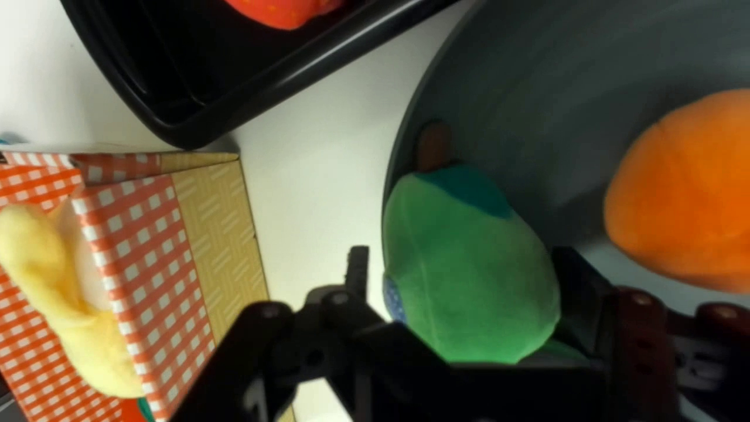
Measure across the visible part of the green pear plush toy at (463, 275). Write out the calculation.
Physical span: about 7.1 cm
Edges: (393, 188), (528, 355)
Span in pixels = sqrt((528 - 393)^2 + (355 - 188)^2) = 215 px
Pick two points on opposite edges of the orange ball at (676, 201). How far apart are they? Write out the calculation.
Physical span: about 4.7 cm
Edges: (676, 109), (676, 279)
Span in pixels = 279 - 109 = 170 px
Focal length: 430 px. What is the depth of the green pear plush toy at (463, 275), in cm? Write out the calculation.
Depth = focal length * physical span / span in pixels = 430 * 7.1 / 215 = 14.2 cm
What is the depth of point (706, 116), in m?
0.109
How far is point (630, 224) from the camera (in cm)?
11.9
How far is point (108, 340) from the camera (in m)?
0.190
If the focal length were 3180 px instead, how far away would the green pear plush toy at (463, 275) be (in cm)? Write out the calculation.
Depth = focal length * physical span / span in pixels = 3180 * 7.1 / 215 = 105.0 cm
